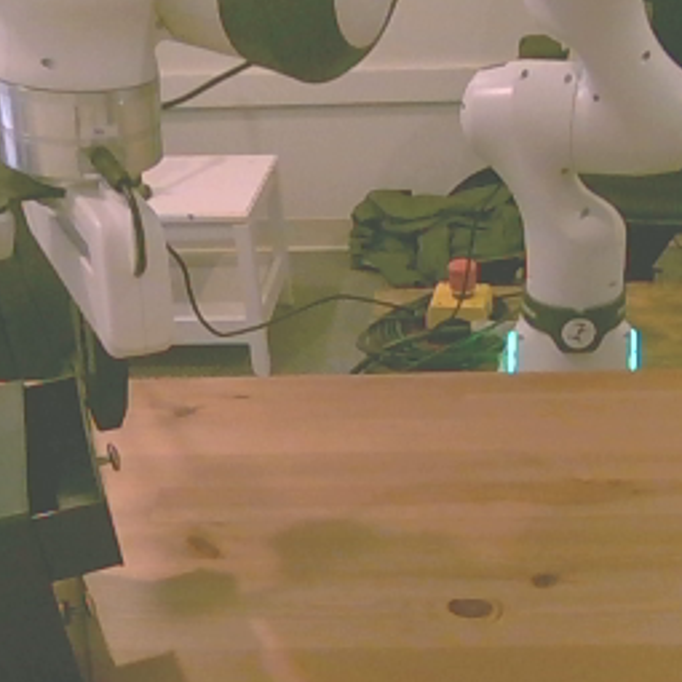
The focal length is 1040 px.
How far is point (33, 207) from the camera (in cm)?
64.5
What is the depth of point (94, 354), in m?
0.63
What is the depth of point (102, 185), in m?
0.54
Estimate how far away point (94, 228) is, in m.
0.52
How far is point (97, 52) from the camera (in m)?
0.52
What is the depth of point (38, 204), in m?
0.63
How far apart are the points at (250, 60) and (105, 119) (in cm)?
8.4
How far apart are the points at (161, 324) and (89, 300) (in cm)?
4.5
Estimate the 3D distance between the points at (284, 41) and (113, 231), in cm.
13.0
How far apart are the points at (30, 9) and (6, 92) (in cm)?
4.6
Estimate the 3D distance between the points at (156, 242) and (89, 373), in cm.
13.8
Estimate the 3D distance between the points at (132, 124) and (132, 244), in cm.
7.7
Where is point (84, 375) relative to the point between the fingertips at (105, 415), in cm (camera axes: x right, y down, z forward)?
-0.7, -2.4, -2.2
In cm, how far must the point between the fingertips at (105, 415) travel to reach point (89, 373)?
4.7
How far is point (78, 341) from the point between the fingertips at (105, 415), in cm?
5.6
